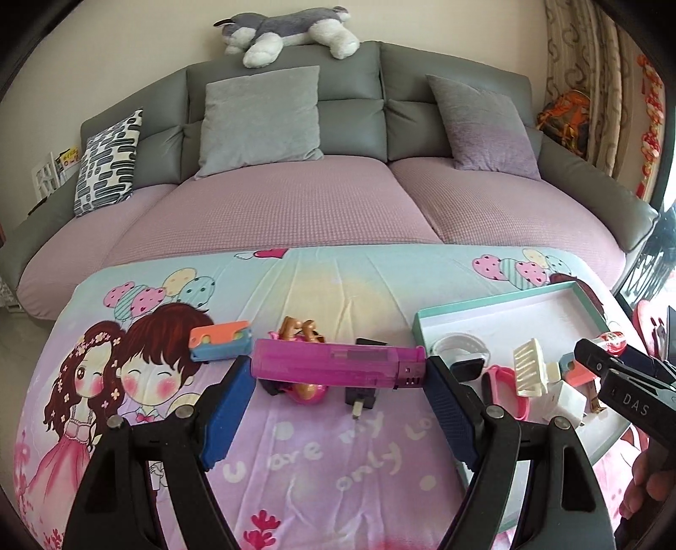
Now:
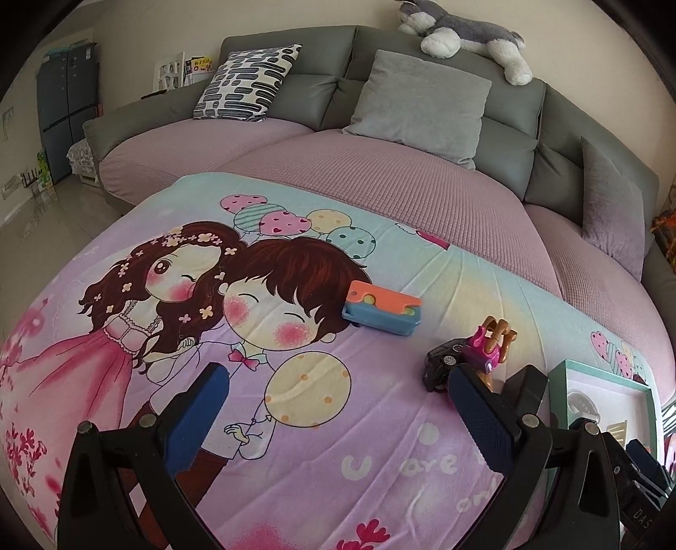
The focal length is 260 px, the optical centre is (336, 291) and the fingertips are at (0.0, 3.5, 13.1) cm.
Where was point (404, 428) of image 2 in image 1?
[261, 431]
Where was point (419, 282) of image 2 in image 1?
[254, 302]
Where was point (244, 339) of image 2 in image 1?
[141, 403]
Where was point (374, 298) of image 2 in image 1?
[209, 337]
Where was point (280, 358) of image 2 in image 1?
[164, 408]
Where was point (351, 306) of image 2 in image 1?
[194, 351]
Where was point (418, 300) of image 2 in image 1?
[246, 322]
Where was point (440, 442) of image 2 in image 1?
[296, 434]
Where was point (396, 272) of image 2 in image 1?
[233, 302]
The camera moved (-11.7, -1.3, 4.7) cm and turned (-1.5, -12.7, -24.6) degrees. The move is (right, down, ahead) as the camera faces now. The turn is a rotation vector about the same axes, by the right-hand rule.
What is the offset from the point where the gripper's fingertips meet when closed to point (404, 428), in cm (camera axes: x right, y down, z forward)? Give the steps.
Same point in image 1: (261, 431)
Lens distortion: too large to triangulate
Depth ~ 17.0 cm
Right of the camera ~ 5.1 cm
Down from the camera ~ 10.2 cm
Offset = (right, down, depth) - fingertips = (5.1, 10.2, 17.0) - (0.0, 3.5, 13.1) = (5.1, 6.7, 3.9) cm
Between the fingers? no
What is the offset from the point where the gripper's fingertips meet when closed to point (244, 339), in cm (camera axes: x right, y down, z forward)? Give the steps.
Same point in image 1: (141, 403)
Lens distortion: too large to triangulate
Depth ~ 20.6 cm
Right of the camera ~ -7.7 cm
Down from the camera ~ 4.0 cm
Offset = (right, down, depth) - fingertips = (-7.7, 4.0, 20.6) - (0.0, 3.5, 13.1) = (-7.7, 0.5, 7.5) cm
Between the fingers? no
